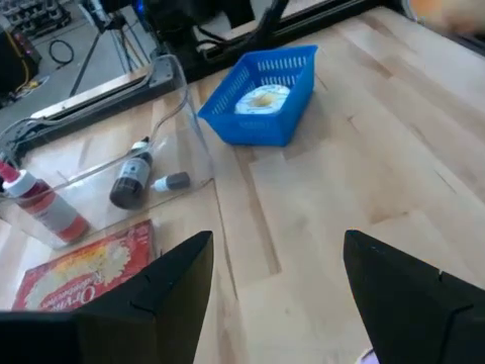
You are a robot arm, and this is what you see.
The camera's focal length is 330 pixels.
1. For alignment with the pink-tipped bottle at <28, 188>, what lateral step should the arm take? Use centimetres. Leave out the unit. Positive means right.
-24.4
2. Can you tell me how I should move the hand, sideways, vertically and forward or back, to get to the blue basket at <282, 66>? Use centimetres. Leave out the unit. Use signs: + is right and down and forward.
[3.3, -5.5, 39.3]
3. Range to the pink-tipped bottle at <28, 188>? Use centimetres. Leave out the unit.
34.2
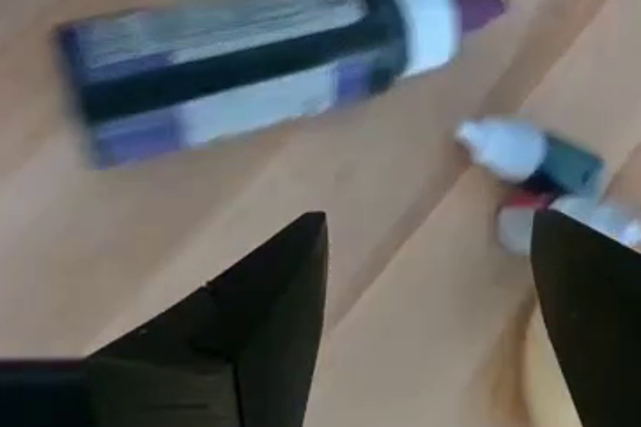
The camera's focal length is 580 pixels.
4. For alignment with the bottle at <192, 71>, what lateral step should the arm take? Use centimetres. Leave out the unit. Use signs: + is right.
-5.3
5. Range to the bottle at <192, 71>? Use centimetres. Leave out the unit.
12.5
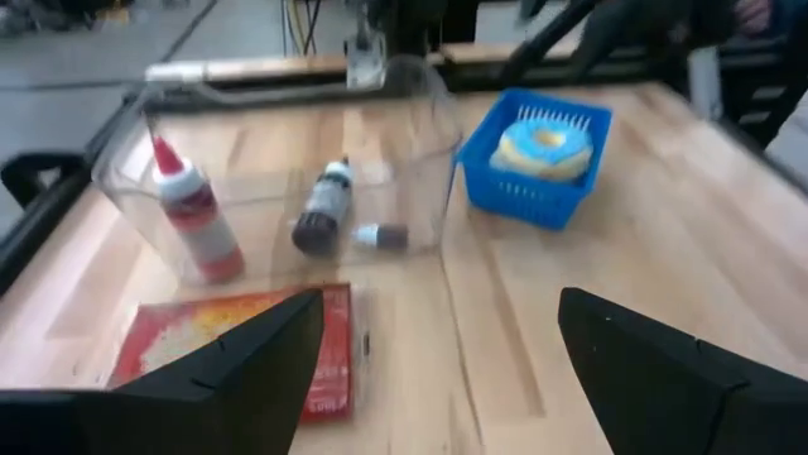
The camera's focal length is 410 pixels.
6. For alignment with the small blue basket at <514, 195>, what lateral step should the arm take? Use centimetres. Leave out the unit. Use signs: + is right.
8.2
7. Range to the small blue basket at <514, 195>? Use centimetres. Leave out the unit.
35.7
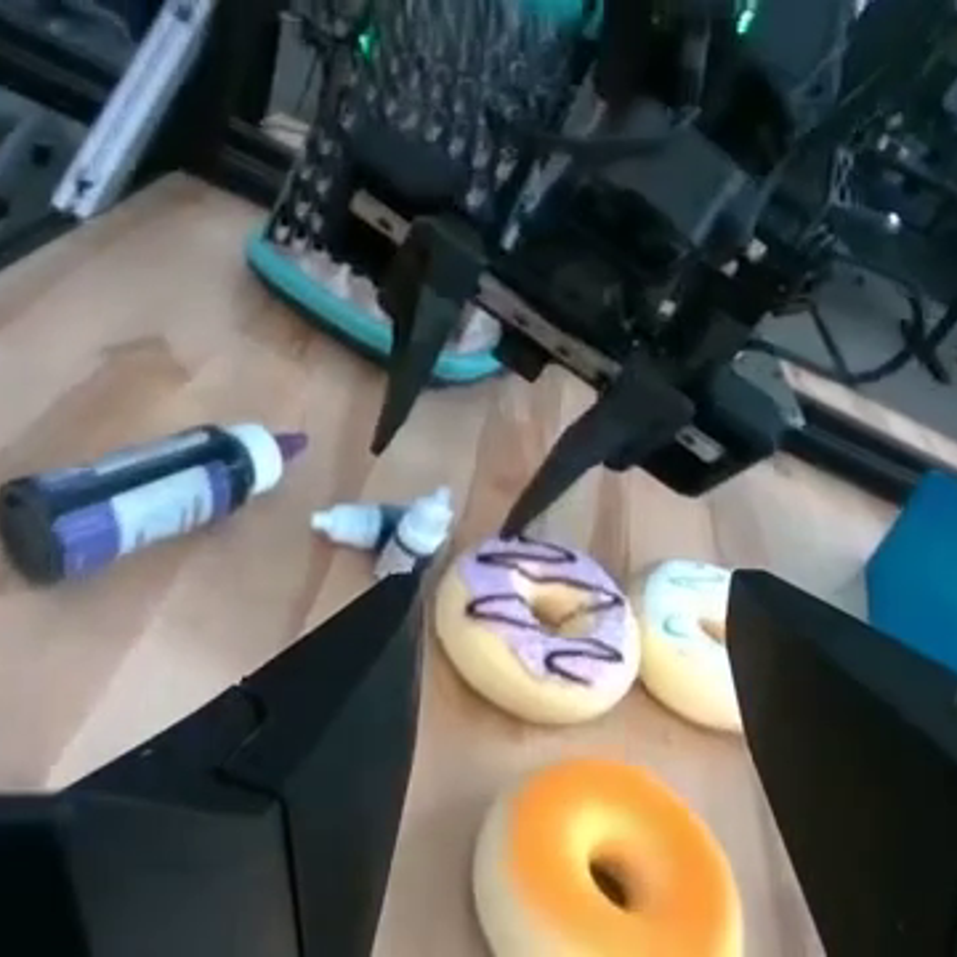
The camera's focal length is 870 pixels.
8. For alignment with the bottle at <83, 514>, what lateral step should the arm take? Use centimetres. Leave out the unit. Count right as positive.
-14.0
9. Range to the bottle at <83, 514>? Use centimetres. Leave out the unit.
25.9
